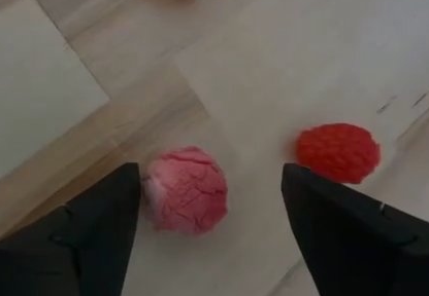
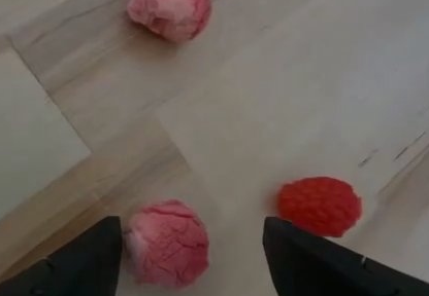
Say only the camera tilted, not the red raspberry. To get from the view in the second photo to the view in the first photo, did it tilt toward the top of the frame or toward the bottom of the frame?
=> toward the bottom of the frame
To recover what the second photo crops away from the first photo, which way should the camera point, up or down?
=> down
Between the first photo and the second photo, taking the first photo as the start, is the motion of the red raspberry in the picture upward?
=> no
